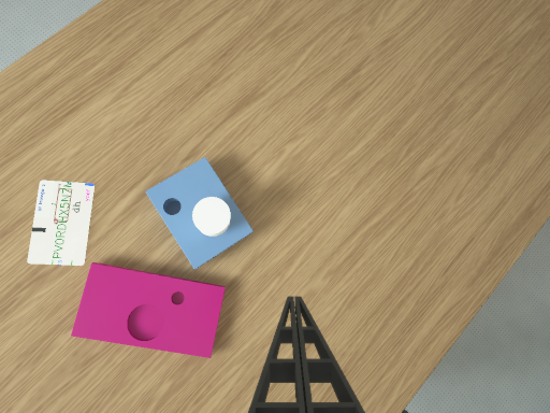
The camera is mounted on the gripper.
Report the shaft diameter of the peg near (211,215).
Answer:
around 35 millimetres
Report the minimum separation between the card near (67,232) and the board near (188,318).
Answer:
around 11 millimetres
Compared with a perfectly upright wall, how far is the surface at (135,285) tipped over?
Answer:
around 90 degrees
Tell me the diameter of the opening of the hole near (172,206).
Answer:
around 18 millimetres
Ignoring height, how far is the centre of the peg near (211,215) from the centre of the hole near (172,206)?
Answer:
around 43 millimetres
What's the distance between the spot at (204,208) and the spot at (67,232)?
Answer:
around 153 millimetres
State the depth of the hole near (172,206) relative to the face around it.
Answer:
around 16 millimetres
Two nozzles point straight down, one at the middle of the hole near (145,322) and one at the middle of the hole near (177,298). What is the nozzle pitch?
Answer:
around 37 millimetres
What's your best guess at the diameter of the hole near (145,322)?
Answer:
around 35 millimetres
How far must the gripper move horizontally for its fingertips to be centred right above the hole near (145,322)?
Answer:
around 117 millimetres
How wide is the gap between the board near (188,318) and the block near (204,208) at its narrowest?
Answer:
around 12 millimetres
